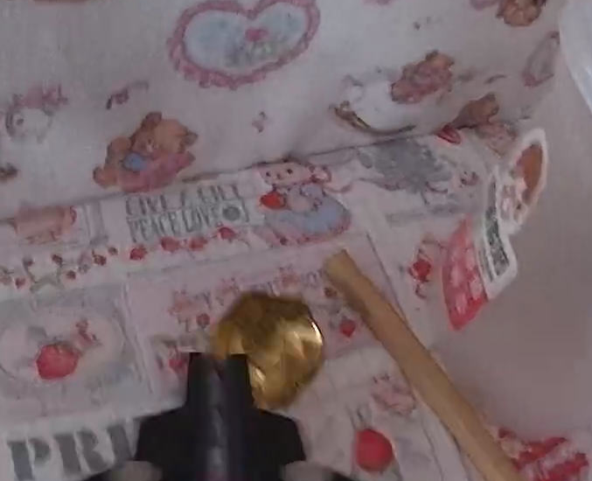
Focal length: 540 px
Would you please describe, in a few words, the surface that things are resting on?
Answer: Pale fabric with a cartoon print
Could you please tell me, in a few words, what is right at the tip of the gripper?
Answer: A shiny gold object
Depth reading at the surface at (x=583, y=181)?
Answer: 86mm
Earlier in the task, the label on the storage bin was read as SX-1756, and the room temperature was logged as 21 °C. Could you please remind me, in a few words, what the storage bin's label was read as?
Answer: SX-1756
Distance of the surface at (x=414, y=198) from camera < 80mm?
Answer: no
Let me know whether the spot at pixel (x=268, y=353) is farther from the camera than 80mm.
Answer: yes
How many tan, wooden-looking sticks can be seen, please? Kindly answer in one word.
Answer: One
